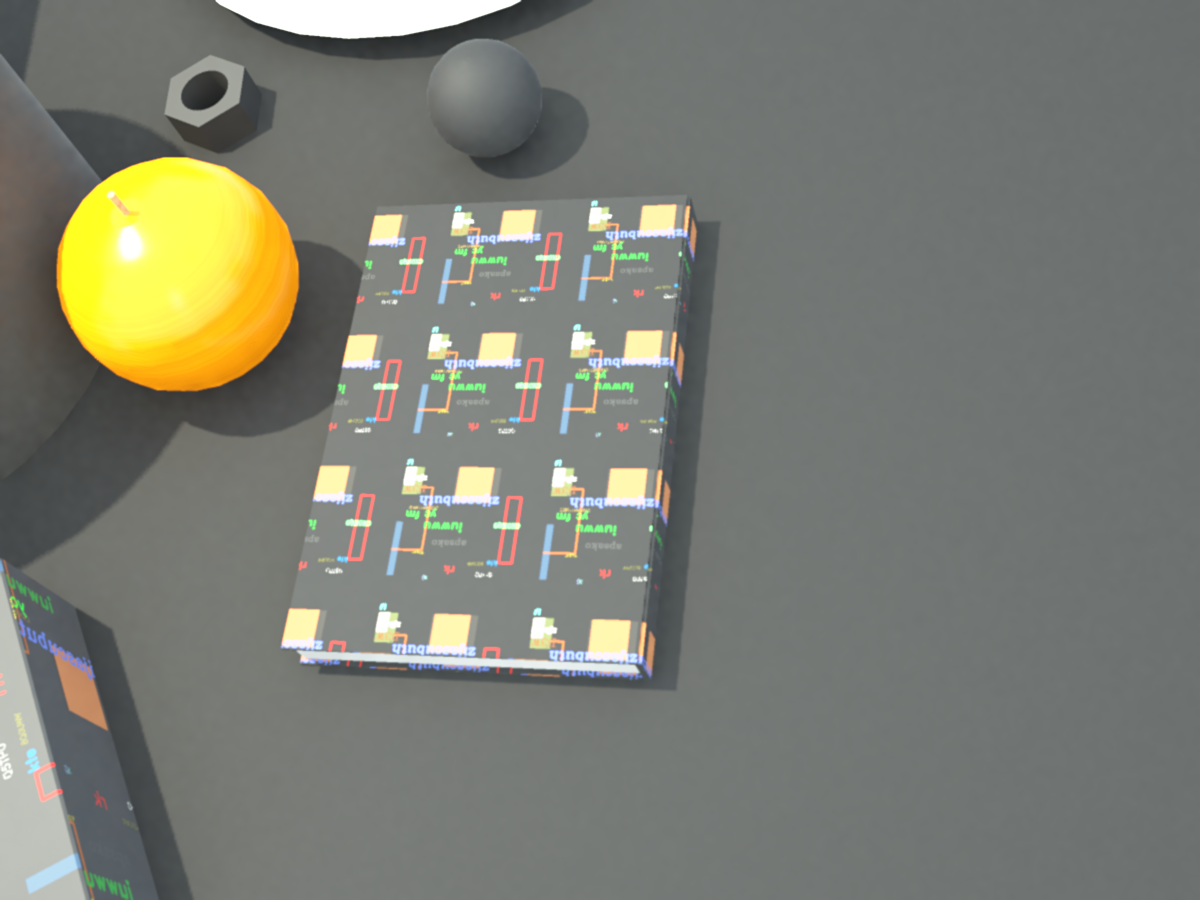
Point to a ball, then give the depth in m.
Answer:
(484, 98), 0.515 m

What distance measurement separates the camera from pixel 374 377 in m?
0.497

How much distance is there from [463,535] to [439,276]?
4.01 inches

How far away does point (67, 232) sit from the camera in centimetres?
48.7

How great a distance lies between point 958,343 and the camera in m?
0.472

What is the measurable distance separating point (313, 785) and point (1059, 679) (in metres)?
0.229

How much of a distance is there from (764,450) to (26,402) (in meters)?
0.265

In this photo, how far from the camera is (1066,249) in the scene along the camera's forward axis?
47.9cm

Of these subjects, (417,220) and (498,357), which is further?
(417,220)

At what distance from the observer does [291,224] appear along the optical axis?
1.830 feet

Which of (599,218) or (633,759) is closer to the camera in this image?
(633,759)

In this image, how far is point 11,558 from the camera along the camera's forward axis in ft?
1.694

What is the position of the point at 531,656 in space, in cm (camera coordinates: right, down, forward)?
(-2.1, 6.3, 43.8)

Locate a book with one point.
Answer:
(502, 442)

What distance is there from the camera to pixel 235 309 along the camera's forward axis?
1.580 feet

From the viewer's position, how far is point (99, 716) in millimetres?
473

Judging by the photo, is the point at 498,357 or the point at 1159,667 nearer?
the point at 1159,667

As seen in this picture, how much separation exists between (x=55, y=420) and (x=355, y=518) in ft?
0.461

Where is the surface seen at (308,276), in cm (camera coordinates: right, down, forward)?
(-11.0, -6.5, 54.4)
